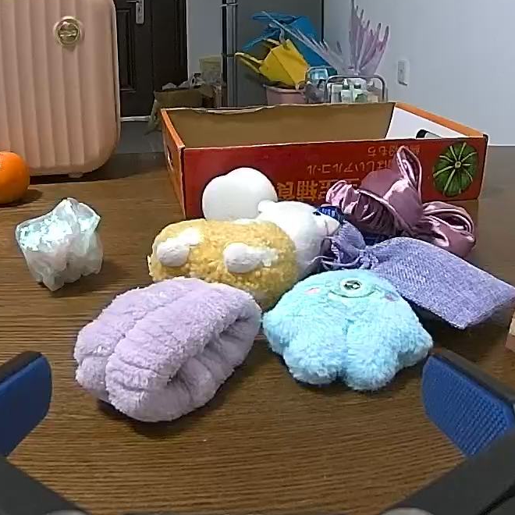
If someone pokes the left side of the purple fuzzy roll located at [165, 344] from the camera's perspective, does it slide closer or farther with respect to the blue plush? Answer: closer
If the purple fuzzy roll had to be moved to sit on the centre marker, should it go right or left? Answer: right
